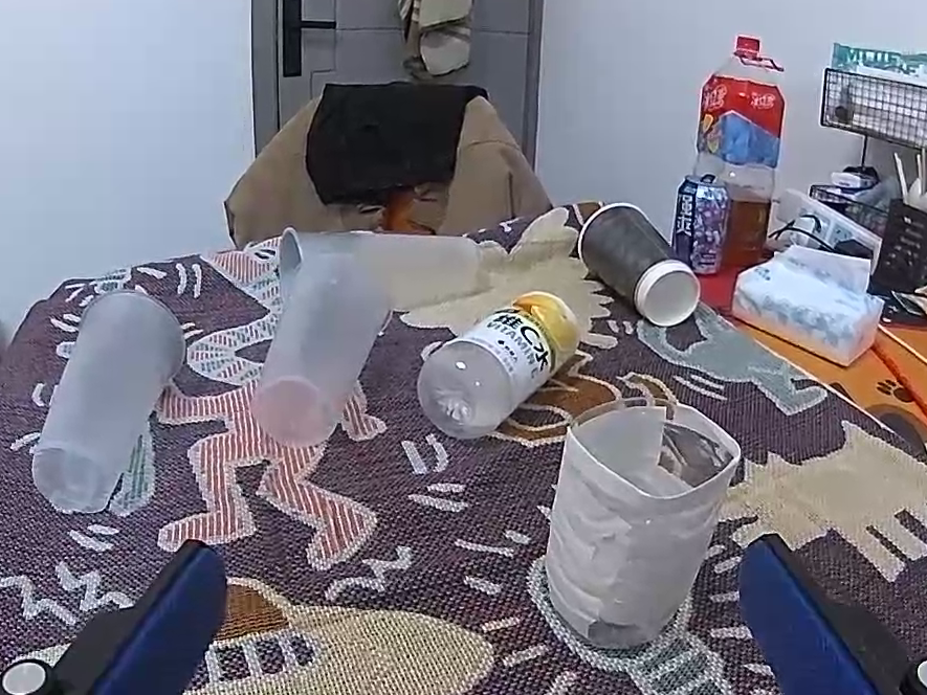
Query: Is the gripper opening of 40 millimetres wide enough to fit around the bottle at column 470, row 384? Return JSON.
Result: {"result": false}
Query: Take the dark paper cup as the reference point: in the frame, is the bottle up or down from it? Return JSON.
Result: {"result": "down"}
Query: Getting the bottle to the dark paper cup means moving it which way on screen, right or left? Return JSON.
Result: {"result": "right"}
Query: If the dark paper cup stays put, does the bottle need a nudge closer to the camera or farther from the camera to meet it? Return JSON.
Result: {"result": "farther"}
